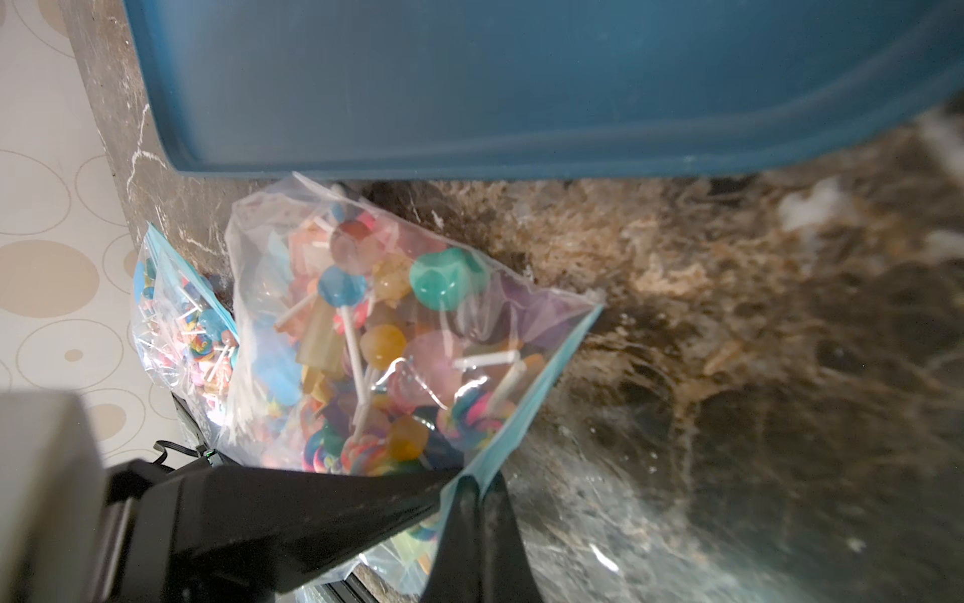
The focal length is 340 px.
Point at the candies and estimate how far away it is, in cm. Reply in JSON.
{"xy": [382, 344], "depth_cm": 11.4}
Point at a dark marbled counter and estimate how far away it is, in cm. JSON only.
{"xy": [730, 365], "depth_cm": 7.3}
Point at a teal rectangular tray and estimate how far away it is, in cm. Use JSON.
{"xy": [522, 78], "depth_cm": 8.1}
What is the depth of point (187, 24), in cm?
19.0
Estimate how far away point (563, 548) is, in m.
0.116
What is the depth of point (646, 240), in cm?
7.8
